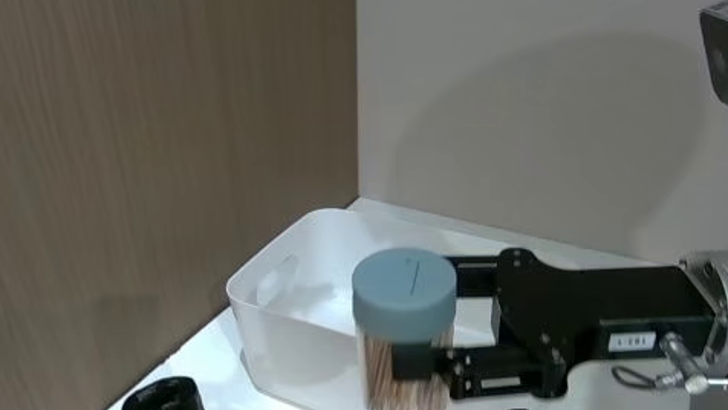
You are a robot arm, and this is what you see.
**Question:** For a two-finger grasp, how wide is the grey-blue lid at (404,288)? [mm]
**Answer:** 46 mm.

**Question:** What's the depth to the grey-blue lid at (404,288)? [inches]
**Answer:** 11.1 in.

